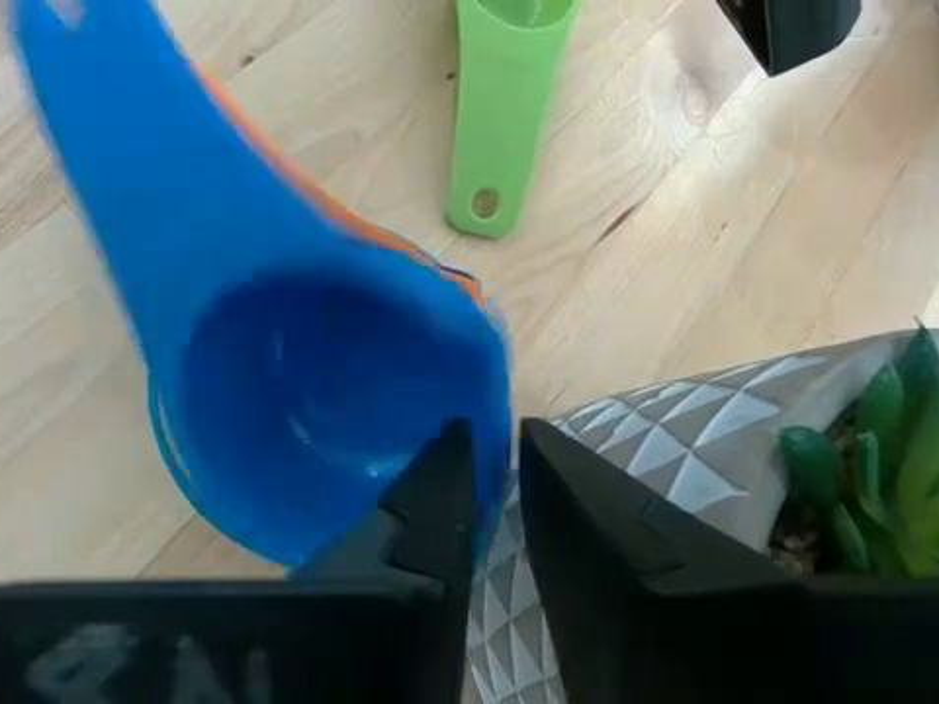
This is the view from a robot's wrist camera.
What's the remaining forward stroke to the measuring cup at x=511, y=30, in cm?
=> 16.4 cm along the approach axis.
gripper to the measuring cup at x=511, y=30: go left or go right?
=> Looks like right.
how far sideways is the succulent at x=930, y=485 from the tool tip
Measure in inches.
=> 2.5 in to the right, roughly.
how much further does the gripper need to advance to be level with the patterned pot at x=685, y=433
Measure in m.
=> That'd be 0.012 m.
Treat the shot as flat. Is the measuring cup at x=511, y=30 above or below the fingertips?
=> In the shot, the measuring cup at x=511, y=30 is above the fingertips.
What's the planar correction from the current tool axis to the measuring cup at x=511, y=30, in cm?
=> The gripper should go 1.6 cm to the right and 8.4 cm up.
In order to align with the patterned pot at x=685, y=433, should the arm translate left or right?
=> My answer: right.
